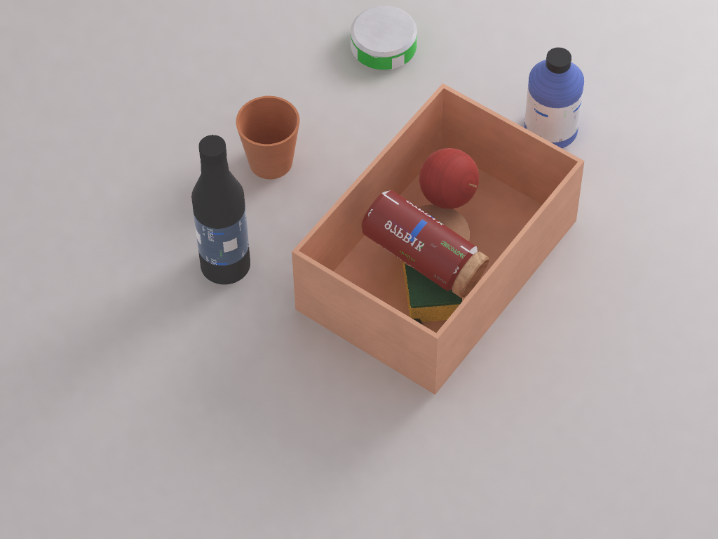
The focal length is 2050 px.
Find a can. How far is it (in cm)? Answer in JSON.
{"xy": [383, 38], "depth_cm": 259.6}
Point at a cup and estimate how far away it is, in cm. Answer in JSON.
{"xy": [268, 135], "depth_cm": 252.9}
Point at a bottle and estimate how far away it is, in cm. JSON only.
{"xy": [554, 98], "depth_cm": 245.7}
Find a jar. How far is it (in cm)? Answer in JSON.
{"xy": [424, 243], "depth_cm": 232.3}
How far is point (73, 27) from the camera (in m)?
2.657
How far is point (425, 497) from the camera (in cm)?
226.8
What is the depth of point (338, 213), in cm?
235.5
